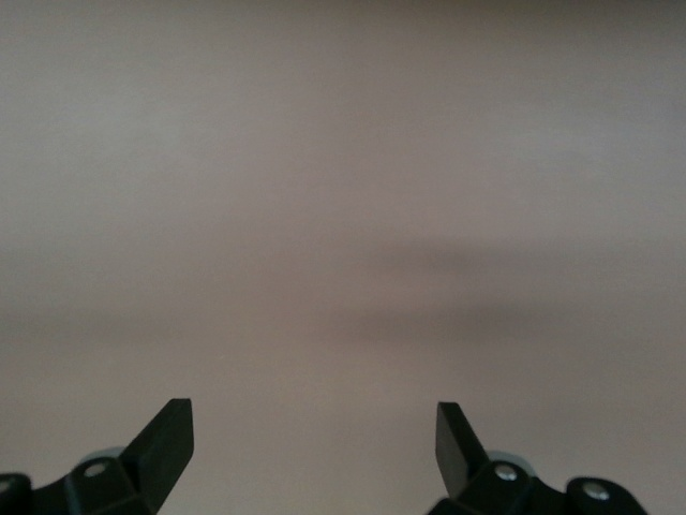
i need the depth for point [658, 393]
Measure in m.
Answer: 0.551 m
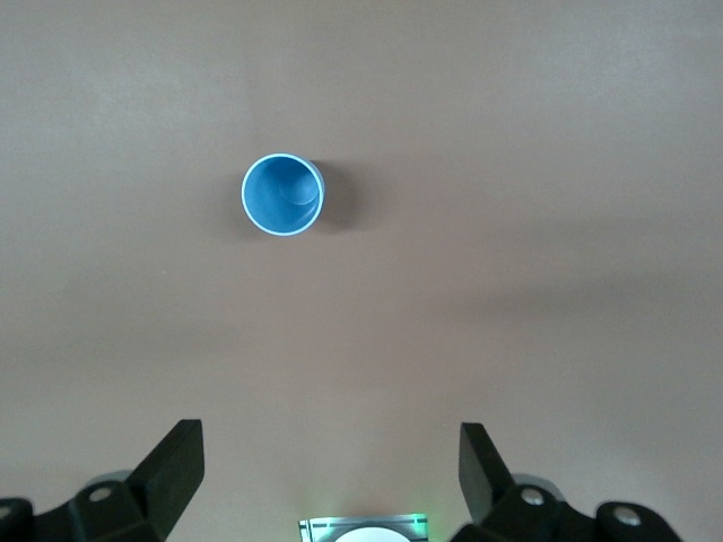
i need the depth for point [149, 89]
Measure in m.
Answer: 0.492 m
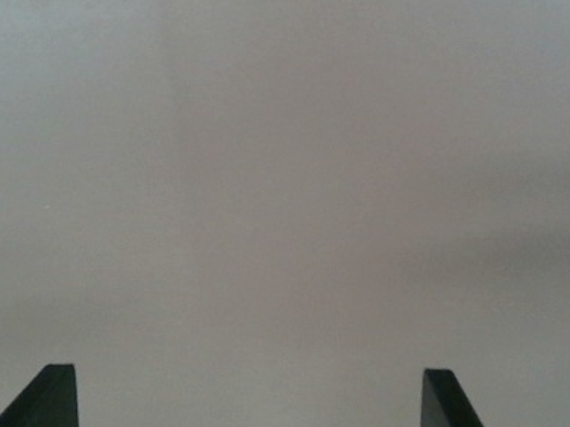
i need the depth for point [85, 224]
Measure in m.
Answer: 0.594 m
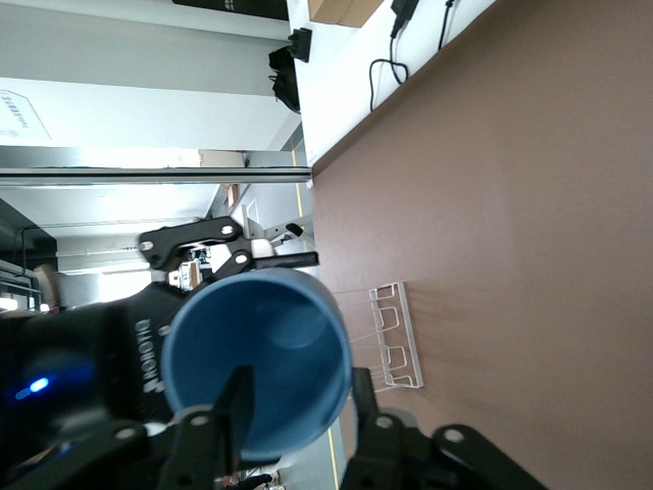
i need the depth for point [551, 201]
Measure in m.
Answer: 0.546 m
